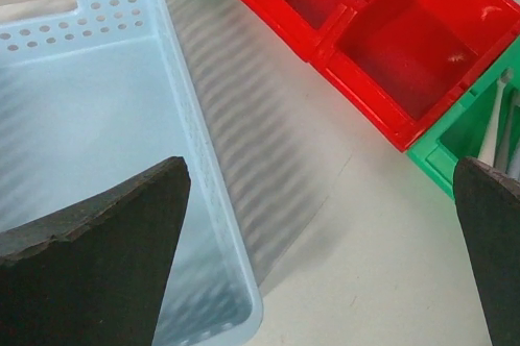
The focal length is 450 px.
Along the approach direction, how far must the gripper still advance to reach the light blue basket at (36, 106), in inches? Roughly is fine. The approach-axis offset between the TCP and the light blue basket at (36, 106) is 6 inches.
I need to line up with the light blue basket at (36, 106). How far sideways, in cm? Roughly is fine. The left/right gap between the gripper fingers and the light blue basket at (36, 106) measures 24 centimeters left.
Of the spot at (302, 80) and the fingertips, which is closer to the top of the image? The spot at (302, 80) is closer to the top edge than the fingertips.
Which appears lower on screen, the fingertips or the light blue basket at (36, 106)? In the photo, the fingertips appear lower than the light blue basket at (36, 106).
